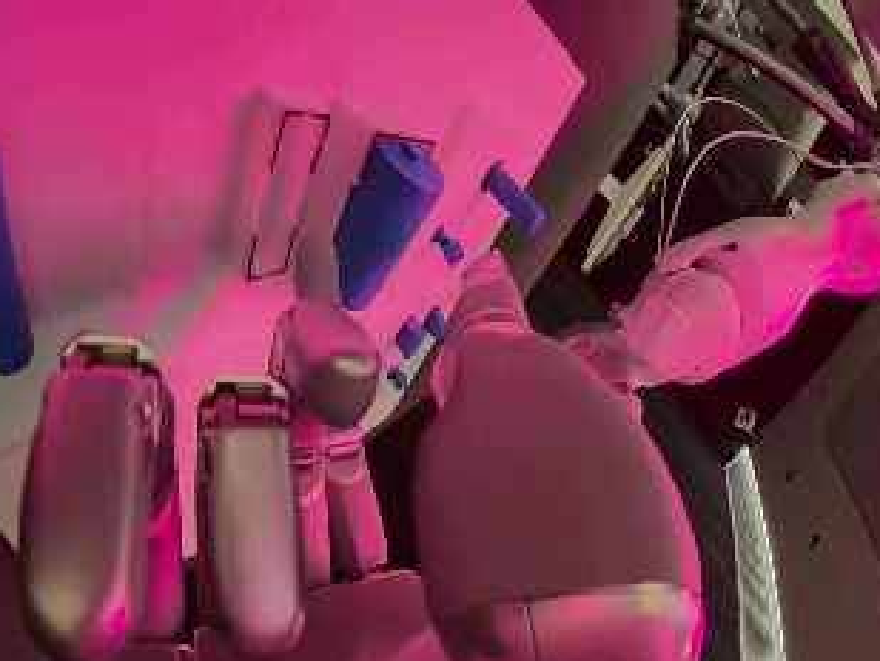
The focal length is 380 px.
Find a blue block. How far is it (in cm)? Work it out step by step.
Location: (388, 212)
Edges: (346, 207), (411, 236)
Size in the image = √((411 - 346)² + (236 - 207)²) = 71 px
True size ≈ 2.7 cm
Depth = focal length · true size / size in the image = 380 · 2.7 / 71 = 14.5 cm
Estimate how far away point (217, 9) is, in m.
0.076
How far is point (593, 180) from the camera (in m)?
0.525
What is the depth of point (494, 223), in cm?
31.4
